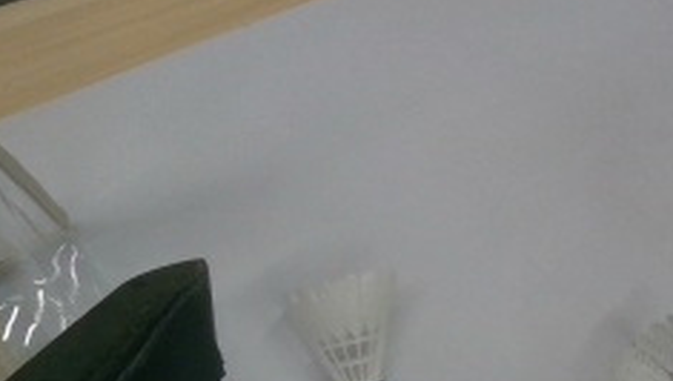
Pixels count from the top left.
I'd like the distance from the camera to the spot at (637, 176). In millimeters, please. Return JSON. Answer: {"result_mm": 422}
Find the distance between the spot at (373, 176) and the camera. In millimeters, please. Return JSON. Answer: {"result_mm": 397}
Say which is nearer to the lens: the spot at (373, 290) or the spot at (416, 55). Return JSON. Answer: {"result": "spot at (373, 290)"}
Which is more close to camera, the spot at (528, 184) or the spot at (471, 10)? Return JSON. Answer: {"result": "spot at (528, 184)"}
Q: distance between the spot at (637, 176) and the spot at (471, 10) (millimeters)? Return JSON. Answer: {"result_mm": 178}
Taking 1000 mm as the threshold, is the spot at (634, 87) beyond it from the camera? Return JSON. Answer: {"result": false}
Calculate the distance from the spot at (373, 290) to the spot at (416, 55). In millimeters, please. Return JSON. Answer: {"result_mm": 213}
